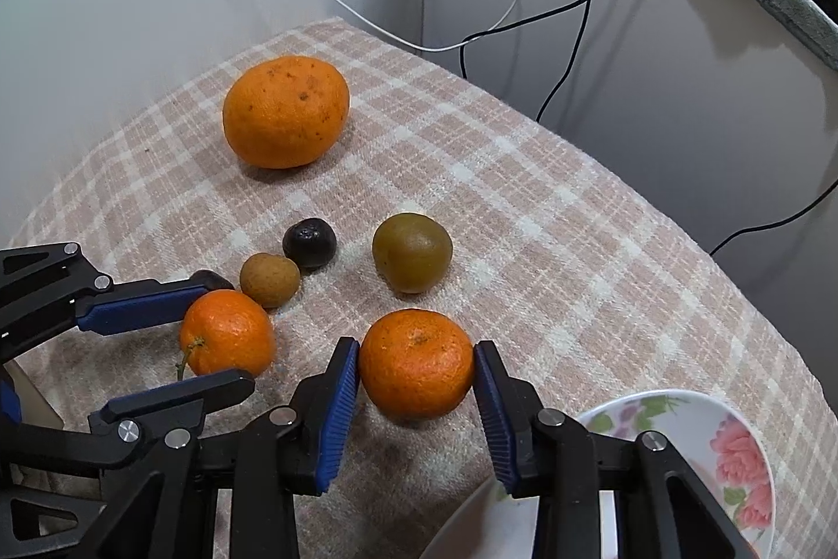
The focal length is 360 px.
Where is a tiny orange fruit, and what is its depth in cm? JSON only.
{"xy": [414, 357], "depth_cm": 10.5}
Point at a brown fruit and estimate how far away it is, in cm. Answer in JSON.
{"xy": [269, 278], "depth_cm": 14.0}
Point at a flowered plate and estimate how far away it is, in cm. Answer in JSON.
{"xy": [472, 545], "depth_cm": 8.6}
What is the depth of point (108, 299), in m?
0.095
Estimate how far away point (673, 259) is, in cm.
17.2
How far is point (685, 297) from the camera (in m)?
0.159
